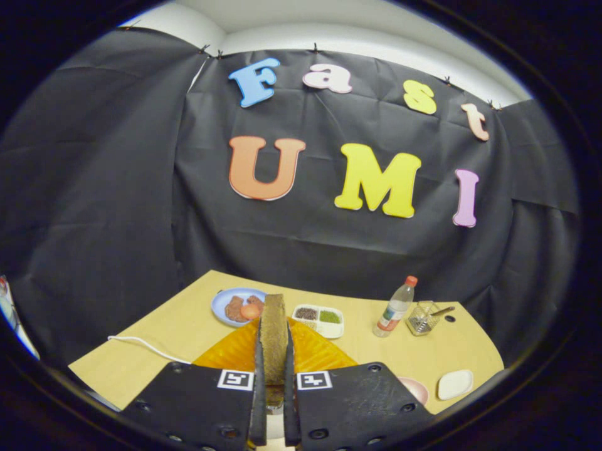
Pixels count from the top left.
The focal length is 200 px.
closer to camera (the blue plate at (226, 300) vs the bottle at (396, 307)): The bottle.
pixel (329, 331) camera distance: 484 mm.
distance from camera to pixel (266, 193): 800 mm.
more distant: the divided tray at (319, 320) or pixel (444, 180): Pixel (444, 180).
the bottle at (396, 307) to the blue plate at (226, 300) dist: 498 mm.
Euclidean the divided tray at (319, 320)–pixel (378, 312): 244 mm.
